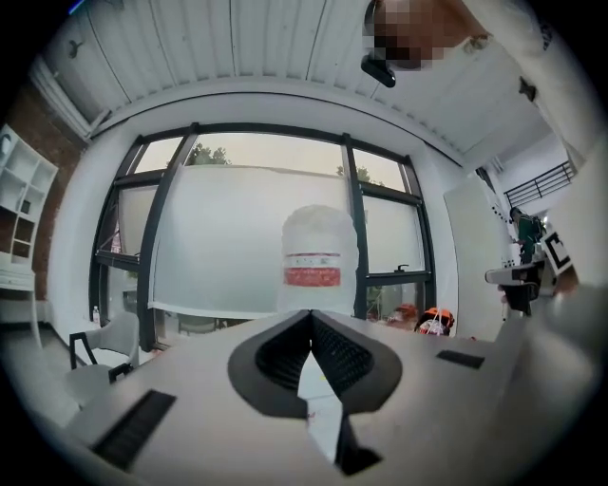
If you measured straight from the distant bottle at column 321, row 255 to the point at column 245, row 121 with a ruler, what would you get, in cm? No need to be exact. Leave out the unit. 166
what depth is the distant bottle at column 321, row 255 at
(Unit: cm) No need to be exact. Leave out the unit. 42
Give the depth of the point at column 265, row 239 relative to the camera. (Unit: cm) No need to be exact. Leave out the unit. 102
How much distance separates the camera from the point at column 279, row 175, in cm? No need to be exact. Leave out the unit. 116
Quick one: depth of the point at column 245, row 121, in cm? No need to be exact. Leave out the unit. 118
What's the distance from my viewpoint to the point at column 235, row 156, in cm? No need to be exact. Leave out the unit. 115
